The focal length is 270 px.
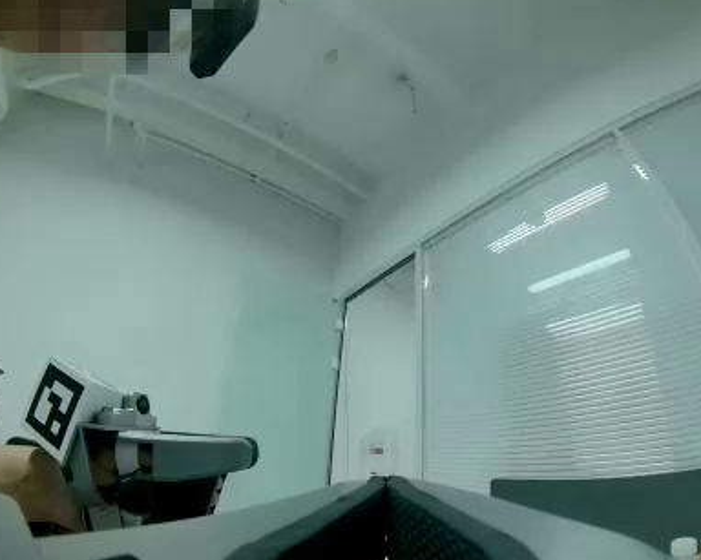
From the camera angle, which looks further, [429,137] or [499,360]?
[429,137]

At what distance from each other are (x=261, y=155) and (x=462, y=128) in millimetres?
1816

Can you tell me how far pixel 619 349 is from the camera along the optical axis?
63.3 centimetres

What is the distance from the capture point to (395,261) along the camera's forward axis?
1.919 meters

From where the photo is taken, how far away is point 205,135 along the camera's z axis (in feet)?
8.046

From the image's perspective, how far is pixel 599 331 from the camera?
2.349 feet

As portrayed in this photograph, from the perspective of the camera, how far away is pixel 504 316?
3.542ft

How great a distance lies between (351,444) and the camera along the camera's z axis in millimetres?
1740

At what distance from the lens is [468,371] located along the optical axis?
1106mm

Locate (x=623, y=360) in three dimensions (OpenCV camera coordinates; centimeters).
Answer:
(87.2, 21.4, 60.7)

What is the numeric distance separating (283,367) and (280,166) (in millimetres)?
1930

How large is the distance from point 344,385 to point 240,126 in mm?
2396

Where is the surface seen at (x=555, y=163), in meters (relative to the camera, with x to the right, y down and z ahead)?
(0.983, -0.630, 1.142)

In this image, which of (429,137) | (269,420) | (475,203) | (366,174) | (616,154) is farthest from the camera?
(366,174)

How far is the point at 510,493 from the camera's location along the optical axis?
0.660 metres

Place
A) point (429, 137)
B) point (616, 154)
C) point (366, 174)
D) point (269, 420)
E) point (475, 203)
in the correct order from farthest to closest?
point (366, 174) > point (429, 137) > point (269, 420) > point (475, 203) > point (616, 154)

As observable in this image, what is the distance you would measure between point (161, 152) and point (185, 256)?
3.915ft

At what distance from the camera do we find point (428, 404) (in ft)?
3.947

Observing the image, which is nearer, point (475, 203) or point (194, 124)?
point (475, 203)

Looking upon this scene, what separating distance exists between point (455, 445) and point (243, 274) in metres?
1.904

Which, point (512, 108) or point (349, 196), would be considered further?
point (349, 196)

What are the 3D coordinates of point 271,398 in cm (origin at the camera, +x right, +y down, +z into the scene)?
(-56.7, 79.8, 176.4)

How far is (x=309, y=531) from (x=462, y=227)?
169.5 cm
